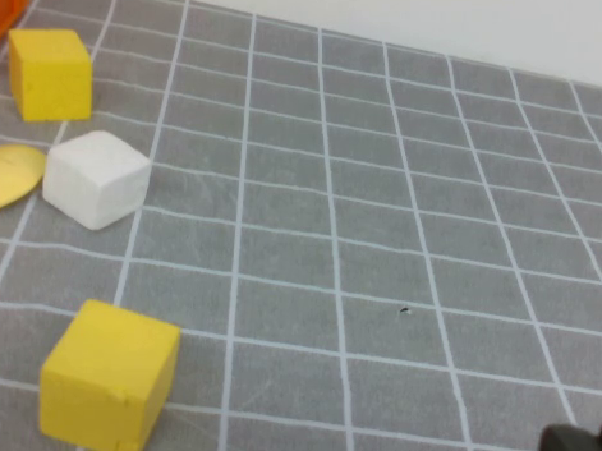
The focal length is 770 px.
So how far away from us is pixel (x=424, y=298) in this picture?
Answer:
36.6 centimeters
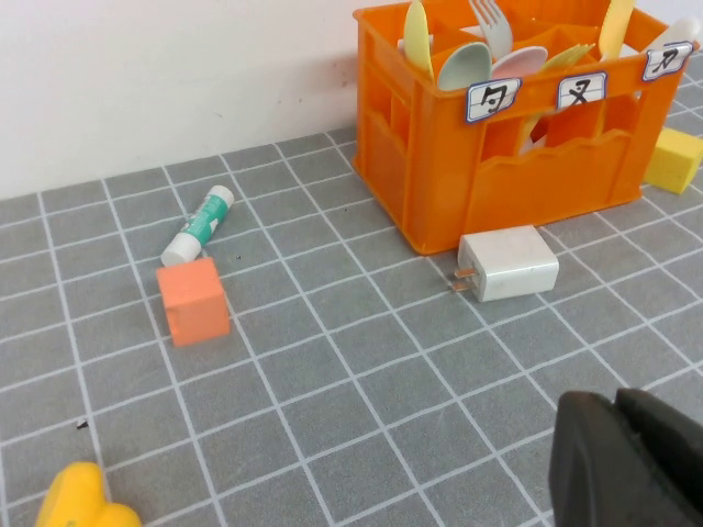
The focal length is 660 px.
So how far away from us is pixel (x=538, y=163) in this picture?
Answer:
47.0 centimeters
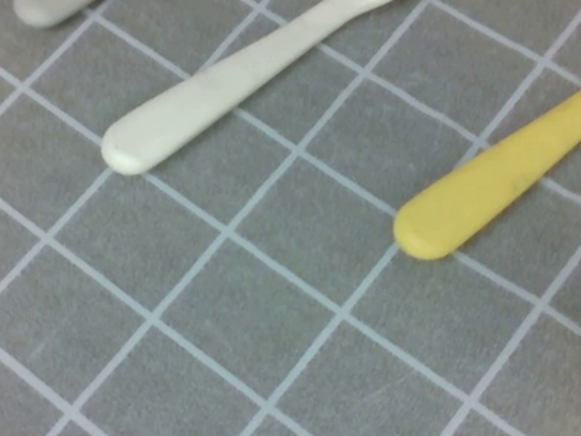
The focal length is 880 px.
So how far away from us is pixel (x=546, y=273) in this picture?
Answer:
28.5 centimeters
